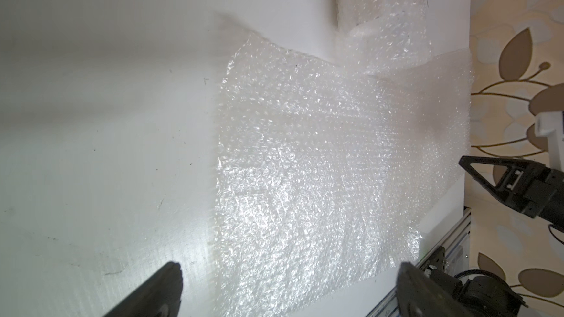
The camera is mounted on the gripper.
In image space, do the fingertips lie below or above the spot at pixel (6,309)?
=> The fingertips appear above the spot at pixel (6,309) in the photo.
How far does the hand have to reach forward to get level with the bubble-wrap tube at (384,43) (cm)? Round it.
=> 23cm or so.
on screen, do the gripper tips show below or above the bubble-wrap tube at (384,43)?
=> In the camera image, the gripper tips are below the bubble-wrap tube at (384,43).
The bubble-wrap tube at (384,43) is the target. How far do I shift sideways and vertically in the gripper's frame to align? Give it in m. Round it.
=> Move the gripper 0.12m to the right and 0.08m up.
